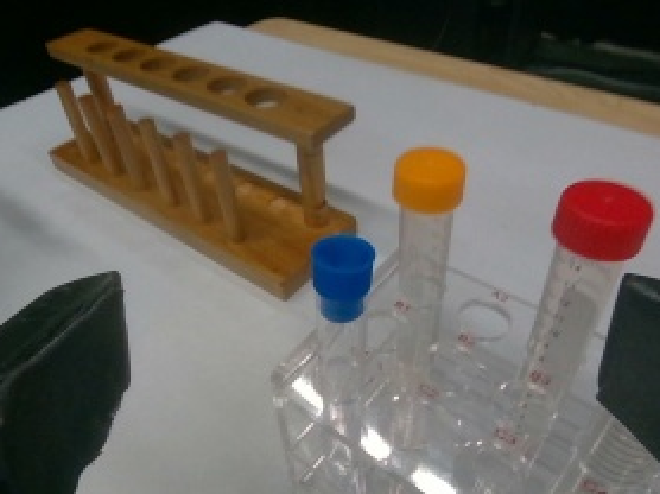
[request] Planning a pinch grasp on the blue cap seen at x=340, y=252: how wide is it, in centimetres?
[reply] 1.4 cm
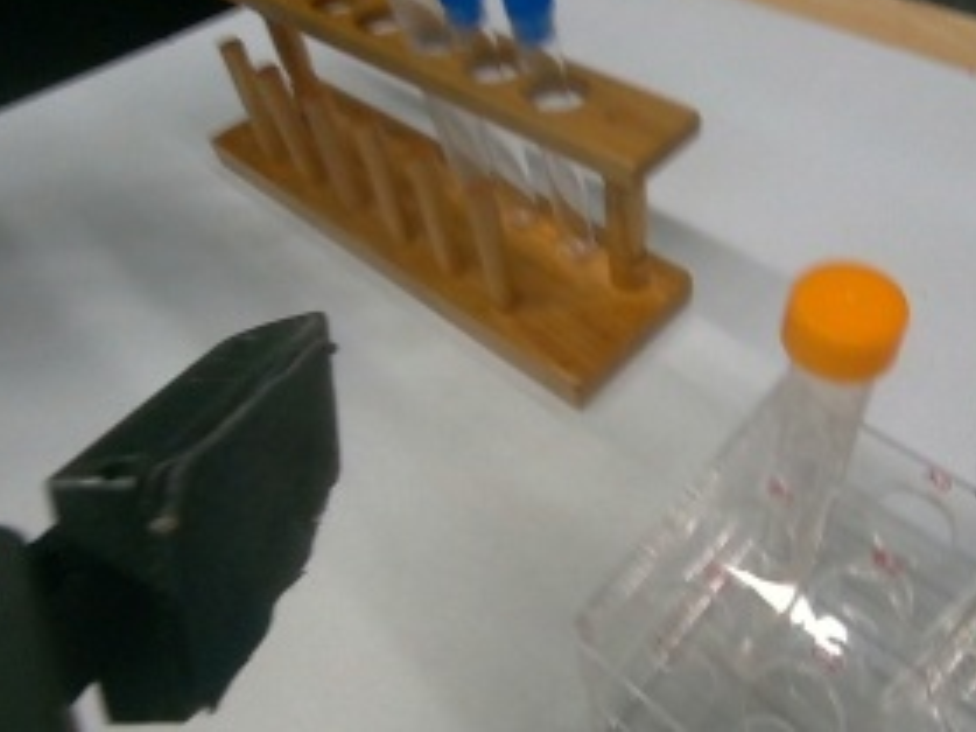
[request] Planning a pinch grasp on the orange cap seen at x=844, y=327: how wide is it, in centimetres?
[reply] 2.0 cm
